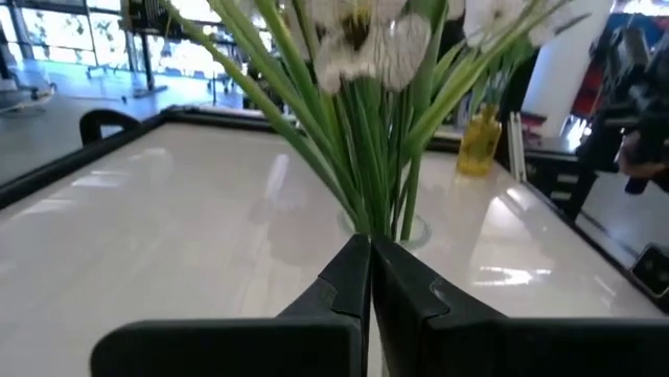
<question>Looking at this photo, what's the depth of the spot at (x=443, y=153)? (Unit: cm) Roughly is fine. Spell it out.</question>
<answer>eighty-four centimetres</answer>
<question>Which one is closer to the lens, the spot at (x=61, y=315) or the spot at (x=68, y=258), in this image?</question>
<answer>the spot at (x=61, y=315)</answer>
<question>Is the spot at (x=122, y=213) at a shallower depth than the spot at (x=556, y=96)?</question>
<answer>yes</answer>
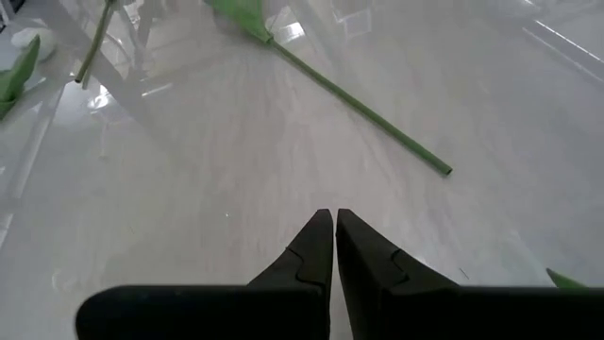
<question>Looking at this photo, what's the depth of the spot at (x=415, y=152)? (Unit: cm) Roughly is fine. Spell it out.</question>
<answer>seventeen centimetres</answer>
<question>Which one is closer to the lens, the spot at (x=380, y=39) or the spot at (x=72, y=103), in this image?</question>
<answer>the spot at (x=380, y=39)</answer>
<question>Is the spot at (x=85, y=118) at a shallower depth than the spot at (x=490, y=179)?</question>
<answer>no</answer>
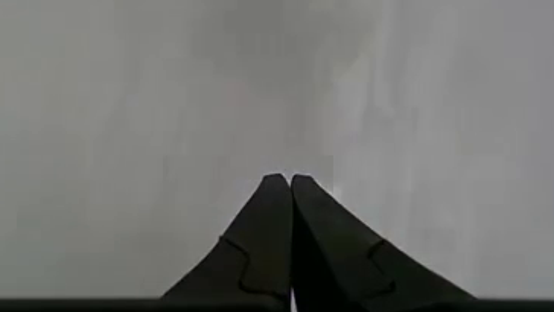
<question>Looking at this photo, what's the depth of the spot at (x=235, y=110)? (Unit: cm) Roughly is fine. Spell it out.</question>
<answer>twenty-two centimetres</answer>
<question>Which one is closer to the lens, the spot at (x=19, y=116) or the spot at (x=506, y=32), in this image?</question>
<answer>the spot at (x=19, y=116)</answer>
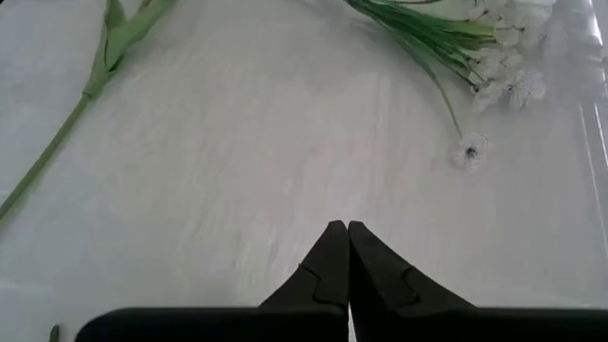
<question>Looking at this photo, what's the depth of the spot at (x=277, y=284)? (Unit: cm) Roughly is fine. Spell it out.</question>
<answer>twenty-three centimetres</answer>
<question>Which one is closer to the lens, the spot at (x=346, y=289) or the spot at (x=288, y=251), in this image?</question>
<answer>the spot at (x=346, y=289)</answer>
